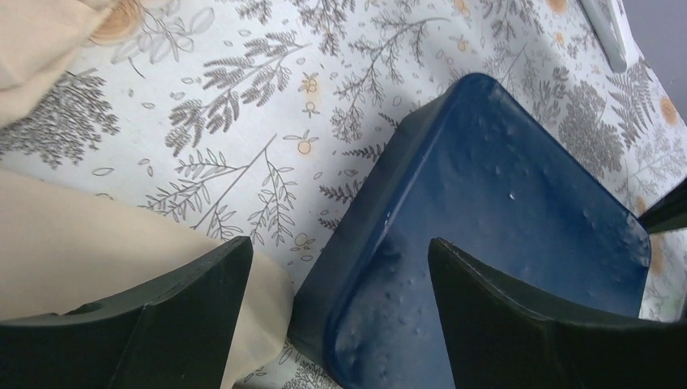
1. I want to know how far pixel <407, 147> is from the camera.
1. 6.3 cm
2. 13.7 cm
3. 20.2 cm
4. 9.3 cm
3
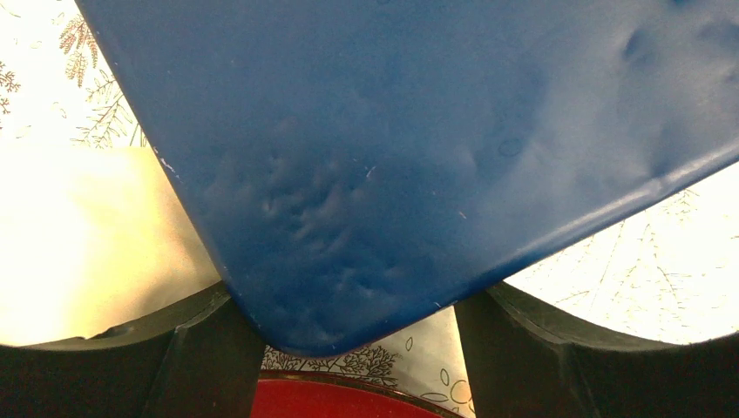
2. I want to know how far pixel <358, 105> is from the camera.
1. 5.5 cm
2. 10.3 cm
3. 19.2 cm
2
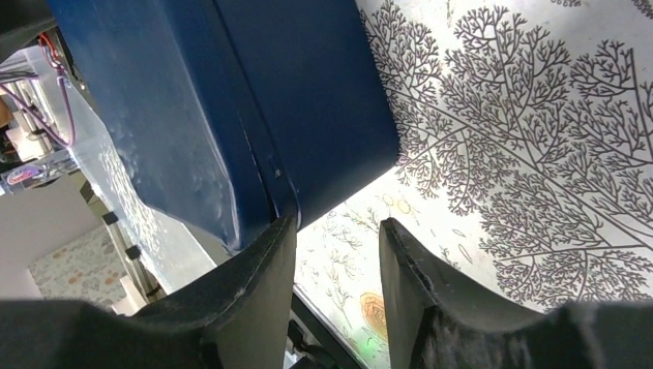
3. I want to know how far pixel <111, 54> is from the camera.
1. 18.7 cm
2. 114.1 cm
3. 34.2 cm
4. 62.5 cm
1
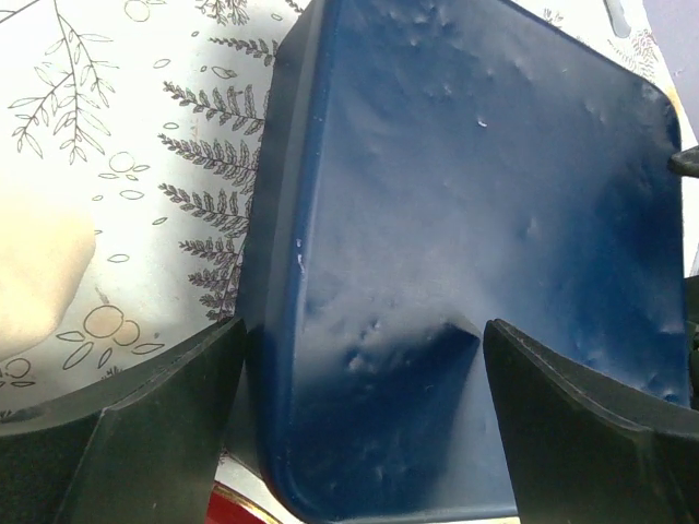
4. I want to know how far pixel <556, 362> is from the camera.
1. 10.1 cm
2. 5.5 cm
1
